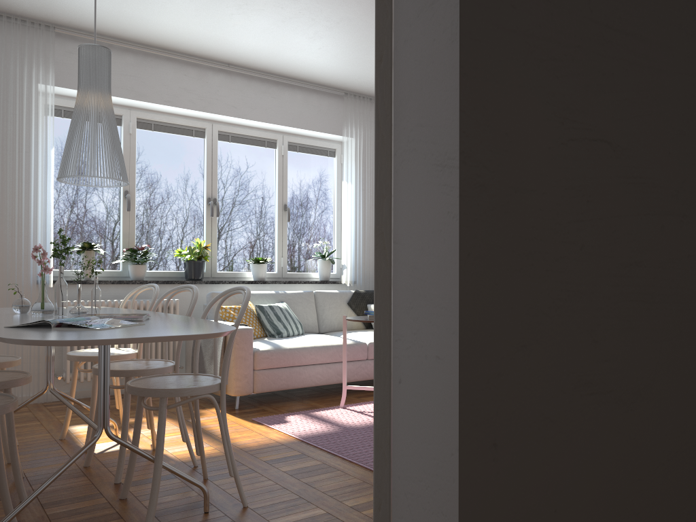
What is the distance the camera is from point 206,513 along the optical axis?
2.44m

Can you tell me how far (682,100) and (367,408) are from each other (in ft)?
12.4

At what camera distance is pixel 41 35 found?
4561 mm

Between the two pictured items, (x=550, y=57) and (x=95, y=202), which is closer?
(x=550, y=57)

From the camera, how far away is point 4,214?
14.5 ft

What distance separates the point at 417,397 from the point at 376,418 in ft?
0.21

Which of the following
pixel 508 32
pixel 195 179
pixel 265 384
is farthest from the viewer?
pixel 195 179

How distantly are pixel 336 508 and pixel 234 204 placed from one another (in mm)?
3870

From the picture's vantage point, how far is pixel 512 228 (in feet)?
2.08

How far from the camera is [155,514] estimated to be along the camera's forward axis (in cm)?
243

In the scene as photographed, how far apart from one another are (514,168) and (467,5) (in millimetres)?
169

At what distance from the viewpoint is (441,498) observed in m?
0.60

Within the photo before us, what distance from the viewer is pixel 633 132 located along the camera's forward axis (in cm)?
77

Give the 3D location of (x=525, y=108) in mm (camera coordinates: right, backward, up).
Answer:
(190, -647, 175)

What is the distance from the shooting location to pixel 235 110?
5582 mm

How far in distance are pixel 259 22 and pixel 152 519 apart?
12.0 feet

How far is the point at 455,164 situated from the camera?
1.94ft

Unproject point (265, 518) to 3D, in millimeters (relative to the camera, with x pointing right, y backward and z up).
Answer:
(-329, -2399, -982)

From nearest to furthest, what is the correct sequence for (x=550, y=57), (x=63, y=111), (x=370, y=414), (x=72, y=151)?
1. (x=550, y=57)
2. (x=72, y=151)
3. (x=370, y=414)
4. (x=63, y=111)

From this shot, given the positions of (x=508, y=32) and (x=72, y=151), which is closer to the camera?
(x=508, y=32)

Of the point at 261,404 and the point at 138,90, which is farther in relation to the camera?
the point at 138,90

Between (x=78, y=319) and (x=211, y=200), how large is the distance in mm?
3528

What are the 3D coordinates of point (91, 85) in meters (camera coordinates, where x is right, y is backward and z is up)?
(-1.10, -2.58, 0.79)
